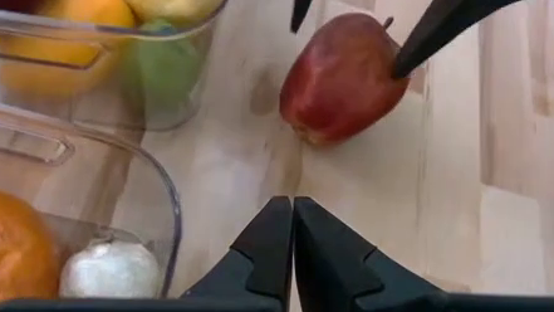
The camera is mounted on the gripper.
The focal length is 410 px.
camera range to the spot at pixel (52,101) (cm) = 23.9
camera range to the spot at pixel (390,117) (cm) = 28.9
camera range to the spot at pixel (474,191) (cm) = 28.0
camera range to the spot at pixel (277,0) (cm) = 30.7
camera range to the spot at pixel (165,242) (cm) = 22.6
